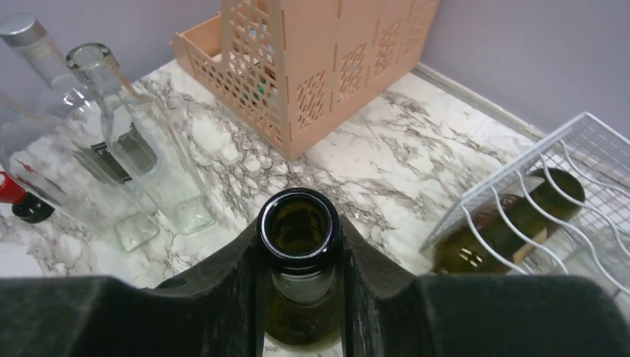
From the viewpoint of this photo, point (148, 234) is 42.3 centimetres away.
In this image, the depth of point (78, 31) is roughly 50.1 centimetres.
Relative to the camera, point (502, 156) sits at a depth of 50.9 centimetres.
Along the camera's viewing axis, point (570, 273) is 41.2 centimetres out.
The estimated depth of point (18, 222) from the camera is 43.0 centimetres.
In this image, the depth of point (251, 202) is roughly 45.4 centimetres.
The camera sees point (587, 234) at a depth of 44.0 centimetres.
